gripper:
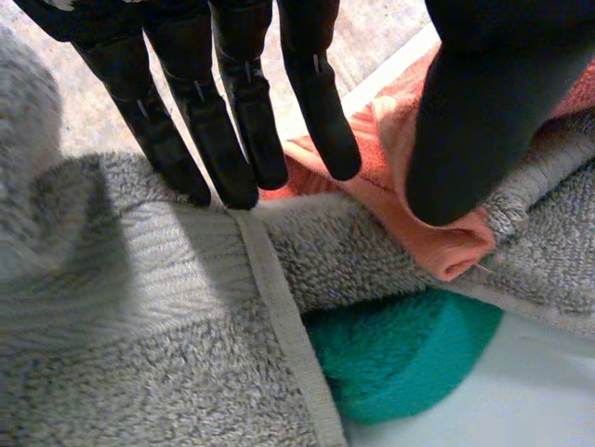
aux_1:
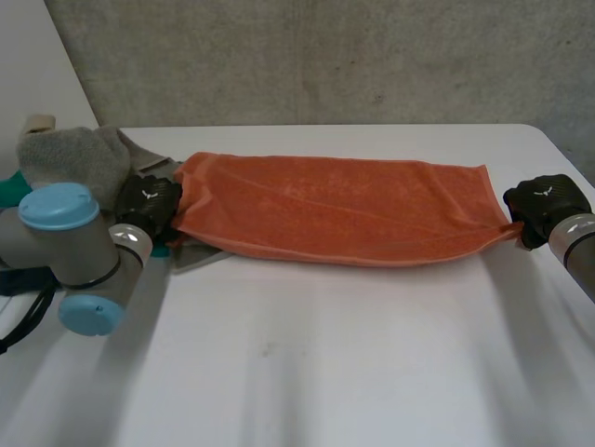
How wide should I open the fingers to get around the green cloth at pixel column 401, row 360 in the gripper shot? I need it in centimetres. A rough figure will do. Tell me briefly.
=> About 4 cm, judging by the image.
